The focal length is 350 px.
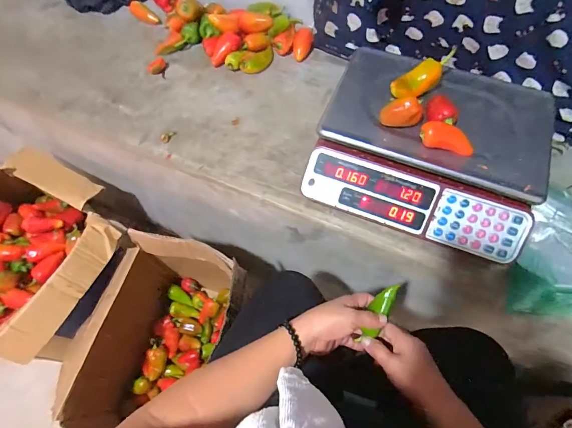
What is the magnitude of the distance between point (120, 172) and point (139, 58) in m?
0.27

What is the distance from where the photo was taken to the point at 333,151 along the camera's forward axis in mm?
557

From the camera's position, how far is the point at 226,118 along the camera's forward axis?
71.6 centimetres

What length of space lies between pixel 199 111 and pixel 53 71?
37.6cm

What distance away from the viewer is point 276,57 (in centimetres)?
78.7

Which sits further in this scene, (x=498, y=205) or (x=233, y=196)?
(x=233, y=196)

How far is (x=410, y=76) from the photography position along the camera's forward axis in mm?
557

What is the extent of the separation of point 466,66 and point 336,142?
1.138 ft

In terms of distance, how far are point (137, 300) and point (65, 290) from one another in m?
0.14

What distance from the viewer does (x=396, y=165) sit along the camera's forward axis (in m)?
0.54

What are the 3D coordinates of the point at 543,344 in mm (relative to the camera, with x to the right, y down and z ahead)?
(450, 228, 603)

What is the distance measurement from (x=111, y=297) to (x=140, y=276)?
7.4 centimetres

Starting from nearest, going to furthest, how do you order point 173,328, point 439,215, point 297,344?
point 297,344 < point 439,215 < point 173,328

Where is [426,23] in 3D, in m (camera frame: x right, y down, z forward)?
(0.267, -0.360, 0.653)

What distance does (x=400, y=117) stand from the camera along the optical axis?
0.52 metres

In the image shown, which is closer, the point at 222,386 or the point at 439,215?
the point at 222,386

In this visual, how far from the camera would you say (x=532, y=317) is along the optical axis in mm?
559

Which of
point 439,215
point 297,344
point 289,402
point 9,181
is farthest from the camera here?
point 9,181

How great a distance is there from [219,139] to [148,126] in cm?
14.4

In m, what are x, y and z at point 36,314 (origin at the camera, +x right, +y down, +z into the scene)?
(-0.484, 0.196, 0.670)

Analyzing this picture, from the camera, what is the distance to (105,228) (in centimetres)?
74.7

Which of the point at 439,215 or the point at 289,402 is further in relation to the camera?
the point at 439,215

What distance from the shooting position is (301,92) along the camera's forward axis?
737 mm
